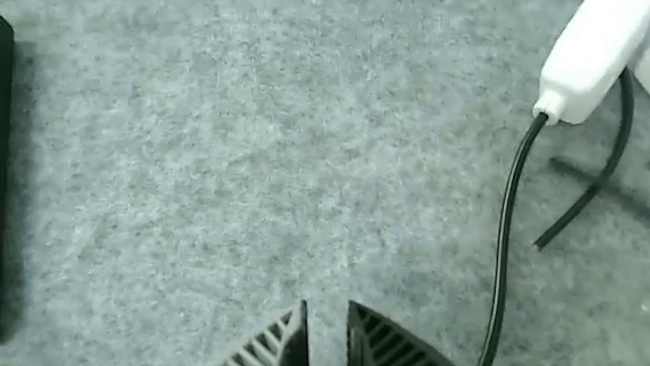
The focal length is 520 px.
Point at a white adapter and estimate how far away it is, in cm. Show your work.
Location: (595, 48)
Edges: (566, 27), (624, 66)
Size in the image = √((624 − 566)² + (66 − 27)²) = 70 px
Physical size ≈ 2.4 cm
Distance from the camera = focal length × physical size / size in the image = 520 × 2.4 / 70 = 17.8 cm
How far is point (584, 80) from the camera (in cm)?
16.7
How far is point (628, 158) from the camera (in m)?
0.18
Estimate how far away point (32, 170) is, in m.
0.20
